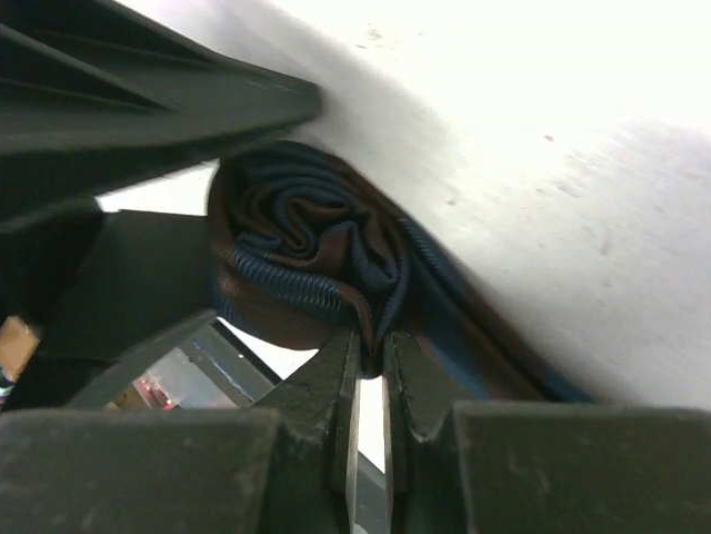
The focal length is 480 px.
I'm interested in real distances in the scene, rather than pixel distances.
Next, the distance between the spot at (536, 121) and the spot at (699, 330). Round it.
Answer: approximately 5 cm
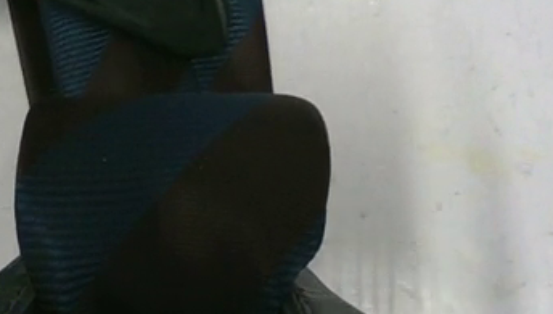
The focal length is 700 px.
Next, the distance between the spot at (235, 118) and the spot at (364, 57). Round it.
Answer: approximately 7 cm
